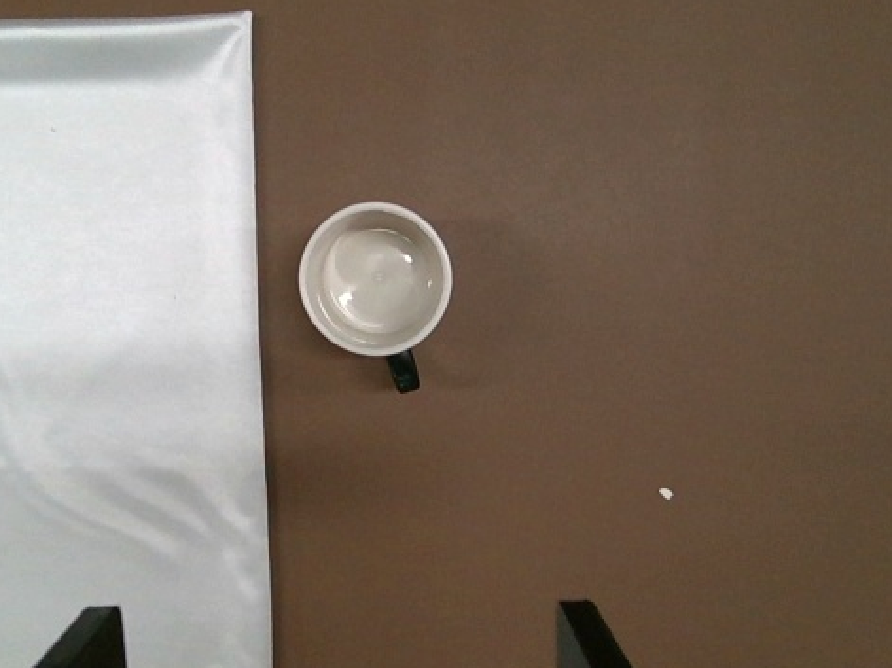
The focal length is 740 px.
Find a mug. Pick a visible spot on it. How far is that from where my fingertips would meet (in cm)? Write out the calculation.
Where the fingertips would meet: pixel (342, 614), depth ~ 16.4 cm
Mug: pixel (375, 273), depth ~ 53.0 cm
Forward = object depth - fingertip depth = 53.0 - 16.4 = 36.6 cm
Right of the fingertips ~ 0.0 cm
Down from the fingertips ~ -11.3 cm
Total distance = sqrt(forward**2 + right**2 + down**2) = sqrt(36.6**2 + 0.0**2 + (-11.3)**2) = 38.3 cm
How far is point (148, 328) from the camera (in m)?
0.544
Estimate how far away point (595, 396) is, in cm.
54.2
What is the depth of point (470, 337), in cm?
54.1
